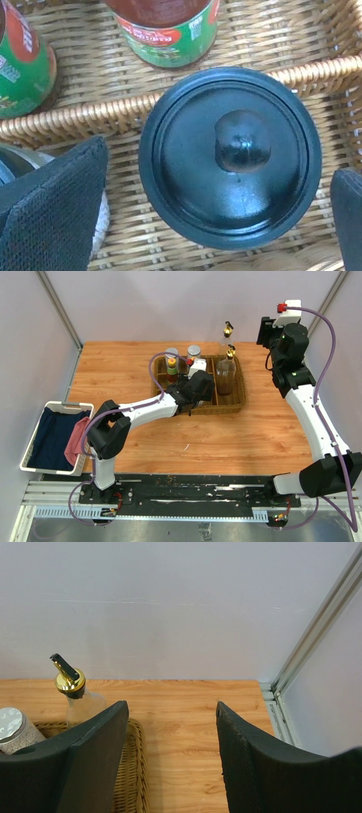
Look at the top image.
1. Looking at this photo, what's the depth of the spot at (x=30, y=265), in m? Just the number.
0.094
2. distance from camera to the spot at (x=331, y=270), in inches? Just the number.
7.6
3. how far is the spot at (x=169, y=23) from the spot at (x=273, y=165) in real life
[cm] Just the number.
7.3
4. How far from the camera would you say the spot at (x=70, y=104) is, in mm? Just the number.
266
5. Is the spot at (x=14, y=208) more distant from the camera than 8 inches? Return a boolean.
False
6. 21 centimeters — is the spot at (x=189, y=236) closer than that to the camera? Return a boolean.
True
